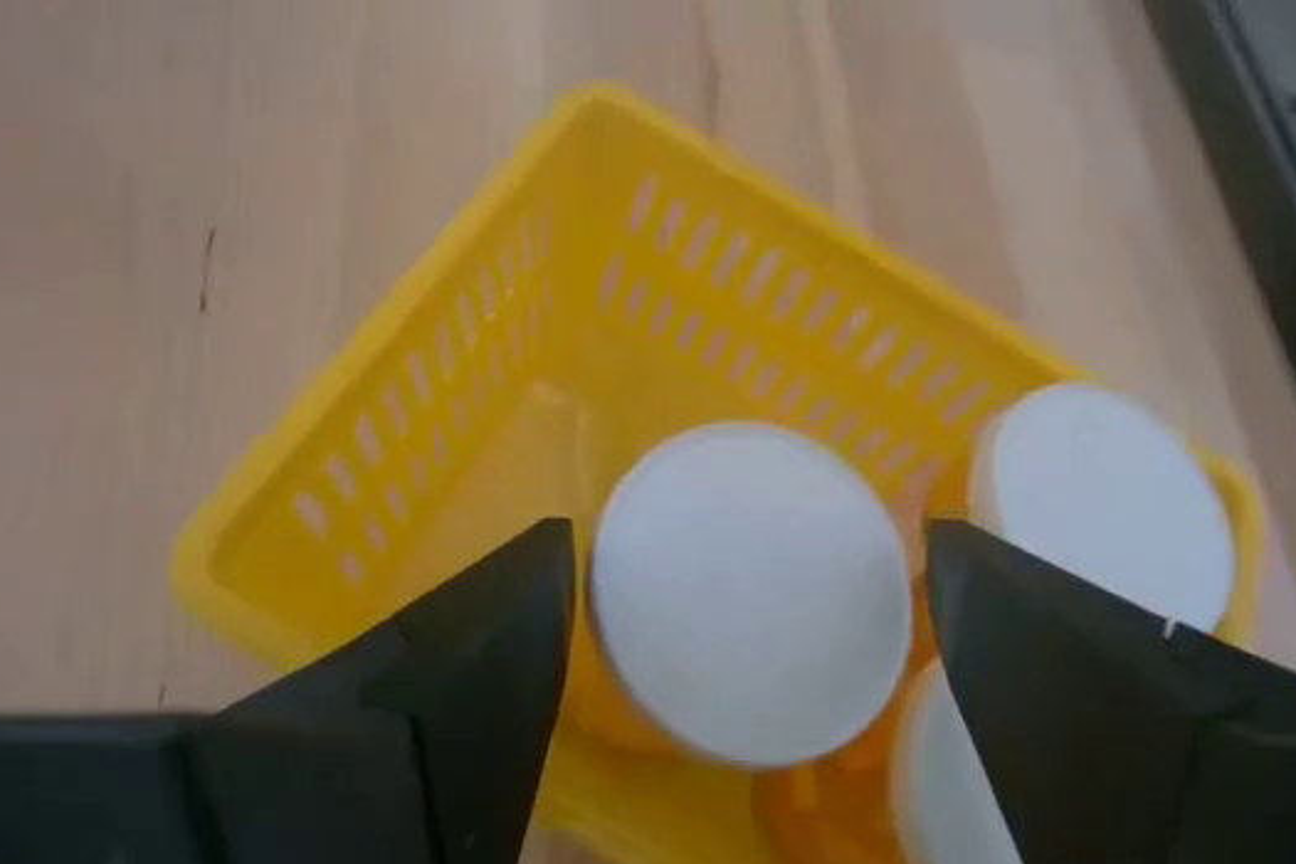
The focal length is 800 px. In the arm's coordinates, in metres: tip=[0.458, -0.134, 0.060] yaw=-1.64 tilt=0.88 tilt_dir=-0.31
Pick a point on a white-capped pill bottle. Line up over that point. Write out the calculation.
White-capped pill bottle: at (749, 593)
Going straight down, the gripper lands at: (744, 576)
Offset right in the image ≈ -0.002 m
Offset up in the image ≈ -0.004 m
Image right, in the arm's axes = (cos(yaw), sin(yaw)) = (cos(-1.64), sin(-1.64)) = (-0.069, -0.998)
Image up, in the arm's axes = (-sin(yaw), cos(yaw)) = (0.998, -0.069)
Move = offset right × image right + offset up × image up = -0.002 × (-0.069, -0.998) + (-0.004) × (0.998, -0.069) = (-0.004, 0.002) m
Goal = tip + move = (0.458, -0.134) + (-0.004, 0.002) = (0.454, -0.132) m
Distance to move = √((-0.004)² + 0.002²) = 0.004 m
Lined up before moving (within 0.02 m)? 0.004 < 0.02, so yes
